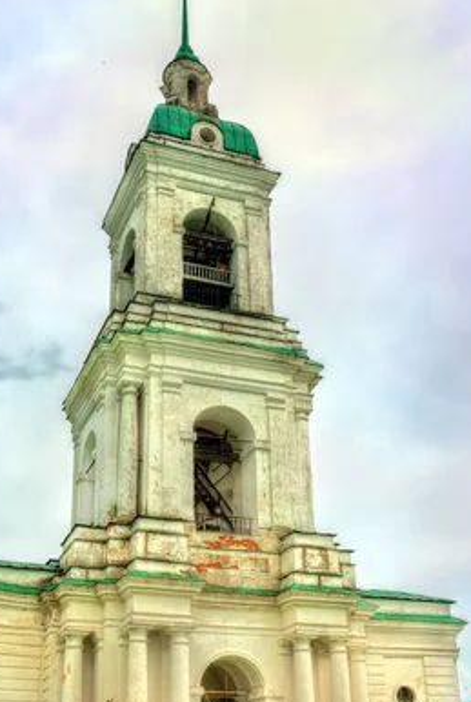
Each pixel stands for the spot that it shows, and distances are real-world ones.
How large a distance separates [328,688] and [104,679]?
6071mm

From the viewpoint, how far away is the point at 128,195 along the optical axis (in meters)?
32.1

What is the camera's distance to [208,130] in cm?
3235

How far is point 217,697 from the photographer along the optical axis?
26.1m

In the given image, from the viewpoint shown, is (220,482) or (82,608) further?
(220,482)

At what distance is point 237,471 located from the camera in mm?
28492

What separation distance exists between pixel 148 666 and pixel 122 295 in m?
13.7

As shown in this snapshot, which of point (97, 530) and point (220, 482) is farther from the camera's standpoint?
point (220, 482)

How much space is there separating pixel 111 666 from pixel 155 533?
345cm

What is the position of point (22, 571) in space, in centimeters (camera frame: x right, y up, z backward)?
(-587, -609, -2538)

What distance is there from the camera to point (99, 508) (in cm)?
2658

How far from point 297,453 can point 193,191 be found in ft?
30.9

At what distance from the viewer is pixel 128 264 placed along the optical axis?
3281 cm

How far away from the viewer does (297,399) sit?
2900cm

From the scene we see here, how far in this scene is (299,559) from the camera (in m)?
25.1

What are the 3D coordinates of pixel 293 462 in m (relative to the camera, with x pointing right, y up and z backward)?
(1.72, -3.32, -27.75)

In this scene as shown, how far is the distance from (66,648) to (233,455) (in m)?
8.07

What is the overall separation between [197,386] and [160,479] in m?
3.26

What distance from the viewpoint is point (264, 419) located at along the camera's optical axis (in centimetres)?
2800

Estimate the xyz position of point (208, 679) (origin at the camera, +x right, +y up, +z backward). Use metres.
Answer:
(-0.77, -9.25, -26.04)

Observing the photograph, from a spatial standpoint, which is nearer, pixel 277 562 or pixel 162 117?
pixel 277 562
